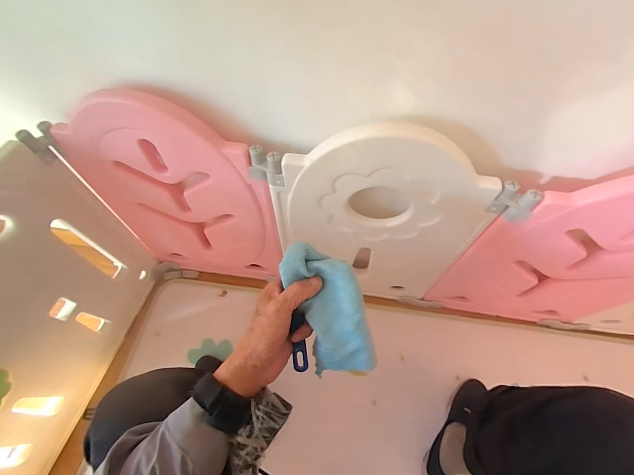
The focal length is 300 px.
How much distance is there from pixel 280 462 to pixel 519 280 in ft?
2.188

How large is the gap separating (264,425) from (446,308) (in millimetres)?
719

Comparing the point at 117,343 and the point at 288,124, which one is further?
the point at 117,343

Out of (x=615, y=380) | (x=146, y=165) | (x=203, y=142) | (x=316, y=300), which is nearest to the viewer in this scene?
(x=316, y=300)

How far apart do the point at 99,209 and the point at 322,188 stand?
0.549 metres

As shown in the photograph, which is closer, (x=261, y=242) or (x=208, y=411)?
(x=208, y=411)

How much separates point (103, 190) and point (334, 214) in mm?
555

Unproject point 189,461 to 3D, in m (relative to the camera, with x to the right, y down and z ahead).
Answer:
(-0.118, 0.208, 0.278)

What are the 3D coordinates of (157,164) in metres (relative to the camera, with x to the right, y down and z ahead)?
(-0.296, -0.137, 0.556)

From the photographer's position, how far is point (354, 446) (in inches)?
28.02

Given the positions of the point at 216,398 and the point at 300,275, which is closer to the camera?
the point at 216,398

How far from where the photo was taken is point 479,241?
22.79 inches

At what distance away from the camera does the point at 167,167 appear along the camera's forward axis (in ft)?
1.831

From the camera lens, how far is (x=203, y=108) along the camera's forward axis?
1.529 ft

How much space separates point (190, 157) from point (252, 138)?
118 mm

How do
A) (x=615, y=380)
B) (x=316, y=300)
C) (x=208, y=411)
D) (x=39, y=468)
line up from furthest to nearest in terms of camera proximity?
(x=615, y=380)
(x=39, y=468)
(x=316, y=300)
(x=208, y=411)

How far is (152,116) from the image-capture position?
0.465 meters

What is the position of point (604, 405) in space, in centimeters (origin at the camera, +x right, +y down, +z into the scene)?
(35.5, 20.8, 37.0)

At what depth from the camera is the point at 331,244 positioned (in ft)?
2.278

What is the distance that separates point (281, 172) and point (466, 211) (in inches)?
12.70

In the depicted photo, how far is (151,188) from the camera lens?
24.97 inches

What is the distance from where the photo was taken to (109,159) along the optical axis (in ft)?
1.777

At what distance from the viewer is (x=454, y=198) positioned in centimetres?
49.3
